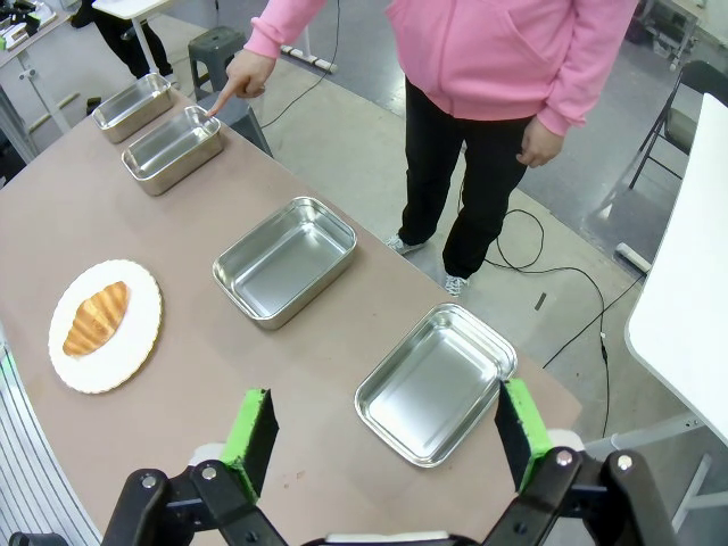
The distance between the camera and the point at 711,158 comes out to 742 millimetres.
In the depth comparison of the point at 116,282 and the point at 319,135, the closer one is the point at 116,282.
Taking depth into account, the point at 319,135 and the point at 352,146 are 191 millimetres apart.
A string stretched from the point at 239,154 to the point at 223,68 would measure 1700 millimetres.
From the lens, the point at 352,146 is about 1954 millimetres away.
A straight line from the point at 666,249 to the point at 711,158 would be 447 millimetres long.
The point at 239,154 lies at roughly 722 millimetres from the camera.
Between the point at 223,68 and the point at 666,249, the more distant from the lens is the point at 223,68.
